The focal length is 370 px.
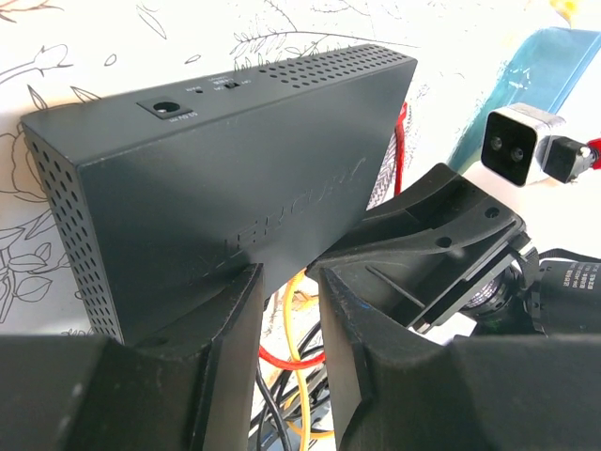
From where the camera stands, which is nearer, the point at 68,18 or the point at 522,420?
the point at 522,420

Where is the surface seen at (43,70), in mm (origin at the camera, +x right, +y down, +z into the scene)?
(-54, -34, 79)

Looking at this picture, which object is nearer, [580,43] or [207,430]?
[207,430]

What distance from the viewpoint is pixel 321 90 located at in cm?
12.2

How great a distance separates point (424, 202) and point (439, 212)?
0.01 m

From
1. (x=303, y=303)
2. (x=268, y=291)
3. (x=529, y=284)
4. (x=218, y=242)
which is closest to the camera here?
(x=218, y=242)

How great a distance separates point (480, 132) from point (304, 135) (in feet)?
1.60

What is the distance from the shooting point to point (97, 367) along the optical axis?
0.03m

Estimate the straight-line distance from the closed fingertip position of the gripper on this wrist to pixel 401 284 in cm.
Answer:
10.6

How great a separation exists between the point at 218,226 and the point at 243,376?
0.150 feet

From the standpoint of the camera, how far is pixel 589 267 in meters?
0.24

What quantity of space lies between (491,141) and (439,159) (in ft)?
0.69

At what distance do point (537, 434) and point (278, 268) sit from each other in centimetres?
14.3

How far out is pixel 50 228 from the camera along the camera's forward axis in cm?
9.9

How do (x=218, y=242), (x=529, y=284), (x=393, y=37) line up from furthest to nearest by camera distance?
(x=529, y=284), (x=393, y=37), (x=218, y=242)

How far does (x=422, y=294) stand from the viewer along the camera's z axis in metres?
0.23

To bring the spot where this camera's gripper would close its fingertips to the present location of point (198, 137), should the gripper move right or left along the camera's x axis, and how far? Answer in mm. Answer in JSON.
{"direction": "left", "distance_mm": 22}

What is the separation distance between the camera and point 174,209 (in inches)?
3.78

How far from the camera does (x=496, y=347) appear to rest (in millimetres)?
33

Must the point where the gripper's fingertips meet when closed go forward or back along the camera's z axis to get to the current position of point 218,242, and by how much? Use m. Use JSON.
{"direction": "back", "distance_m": 0.029}

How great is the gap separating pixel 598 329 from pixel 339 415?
9.22 inches

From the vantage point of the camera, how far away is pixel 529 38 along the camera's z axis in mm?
480

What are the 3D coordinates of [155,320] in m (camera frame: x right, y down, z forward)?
(-0.043, 0.029, 0.115)

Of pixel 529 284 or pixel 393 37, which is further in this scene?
pixel 529 284

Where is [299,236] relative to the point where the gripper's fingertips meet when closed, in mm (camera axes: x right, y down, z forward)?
(4, -15, 20)

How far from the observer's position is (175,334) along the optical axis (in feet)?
0.26

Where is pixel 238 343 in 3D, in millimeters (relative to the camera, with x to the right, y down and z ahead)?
(-12, 26, 83)
